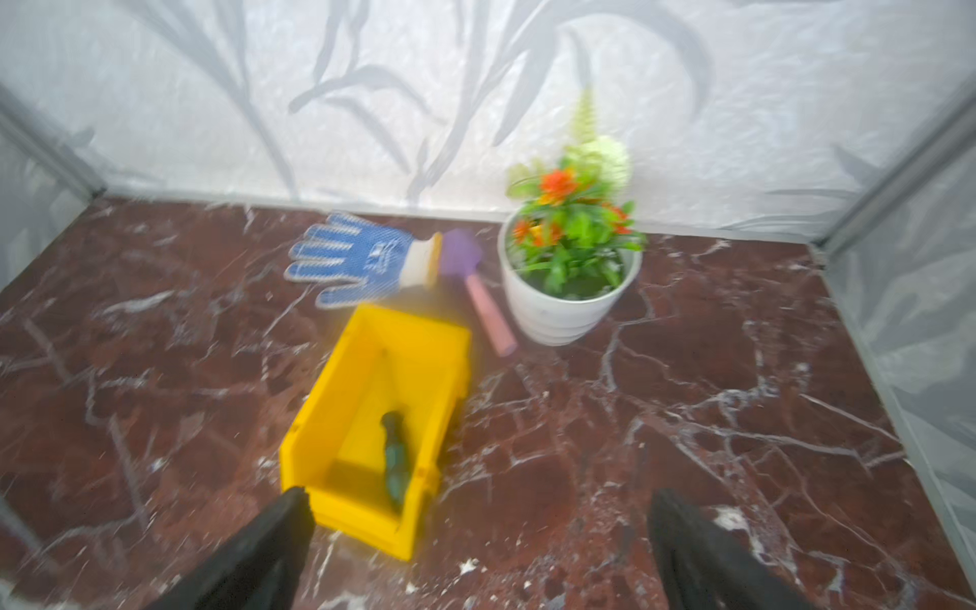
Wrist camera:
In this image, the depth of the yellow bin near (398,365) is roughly 40.2 cm.
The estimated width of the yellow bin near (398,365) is 12.9 cm.
